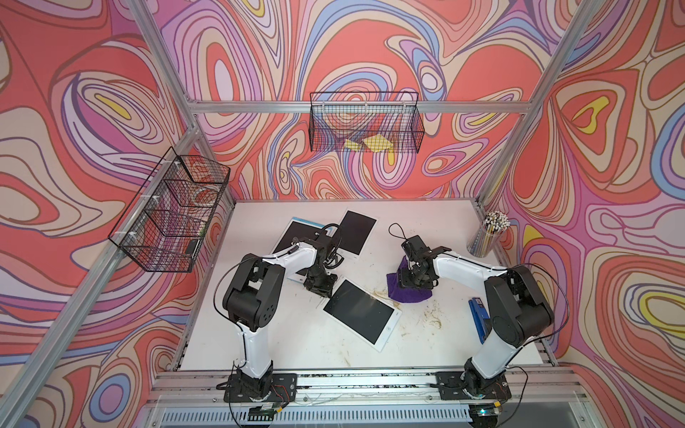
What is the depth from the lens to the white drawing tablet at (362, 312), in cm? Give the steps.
Physical size ≈ 15.4 cm
Edges: (348, 331), (375, 294)
Size in pixels = √((375 − 348)² + (331 − 294)²) = 46 px
Focal length ≈ 260 px
Depth = focal length × physical size ÷ size in pixels = 260 × 15.4 ÷ 46 = 87.0 cm
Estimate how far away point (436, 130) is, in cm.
101.5
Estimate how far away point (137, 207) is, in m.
0.692
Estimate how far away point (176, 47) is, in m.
0.784
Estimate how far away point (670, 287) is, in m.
0.536
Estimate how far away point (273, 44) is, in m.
0.791
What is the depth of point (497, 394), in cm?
73.3
